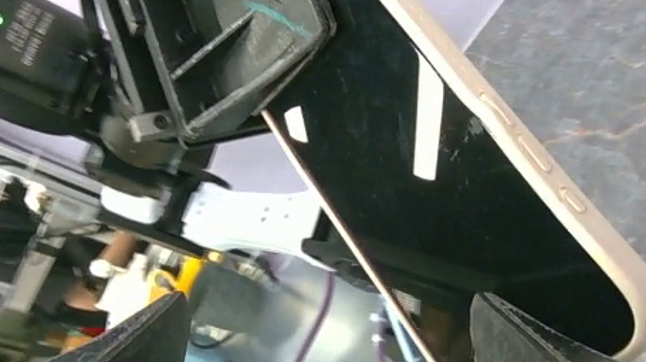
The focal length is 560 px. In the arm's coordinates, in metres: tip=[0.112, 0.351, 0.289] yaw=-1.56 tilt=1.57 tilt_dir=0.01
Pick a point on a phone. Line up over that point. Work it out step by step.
Phone: pixel (455, 155)
Where the gripper would land: (434, 346)
Error right in the image ~ 0.045 m
Error up in the image ~ 0.023 m
Image right, in the arm's axes = (cos(yaw), sin(yaw)) = (cos(-1.56), sin(-1.56)) = (0.011, -1.000)
Image up, in the arm's axes = (-sin(yaw), cos(yaw)) = (1.000, 0.011)
Move = error right * image right + error up * image up = 0.045 * (0.011, -1.000) + 0.023 * (1.000, 0.011) = (0.023, -0.045) m
Target = tip + move = (0.112, 0.351) + (0.023, -0.045) = (0.135, 0.306) m
Length of the move = sqrt(0.023**2 + (-0.045)**2) = 0.051 m
Lined up to begin with (within 0.02 m)? 0.051 >= 0.02, so no
